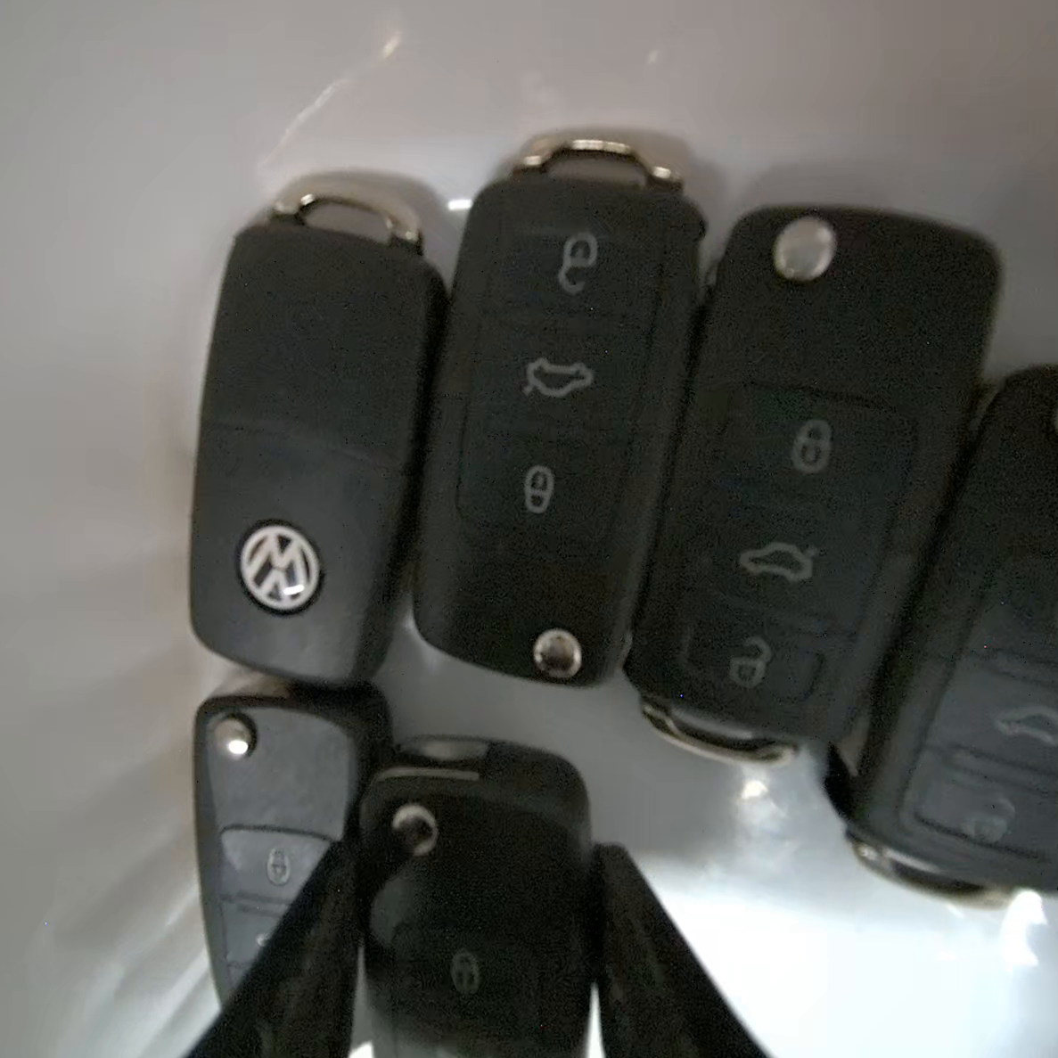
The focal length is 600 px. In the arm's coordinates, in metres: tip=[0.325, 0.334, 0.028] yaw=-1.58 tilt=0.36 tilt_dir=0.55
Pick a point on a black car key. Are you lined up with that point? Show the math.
Black car key: pixel (472, 917)
Where the gripper would land: (484, 869)
Error right in the image ≈ 0.001 m
Error up in the image ≈ 0.001 m
Image right, in the arm's axes = (cos(yaw), sin(yaw)) = (cos(-1.58), sin(-1.58)) = (-0.009, -1.000)
Image up, in the arm's axes = (-sin(yaw), cos(yaw)) = (1.000, -0.009)
Move = error right × image right + error up × image up = 0.001 × (-0.009, -1.000) + 0.001 × (1.000, -0.009) = (0.001, -0.001) m
Target = tip + move = (0.325, 0.334) + (0.001, -0.001) = (0.326, 0.333) m
Distance to move = √(0.001² + (-0.001)²) = 0.001 m
Lined up (within 0.02 m)? 0.001 < 0.02, so yes
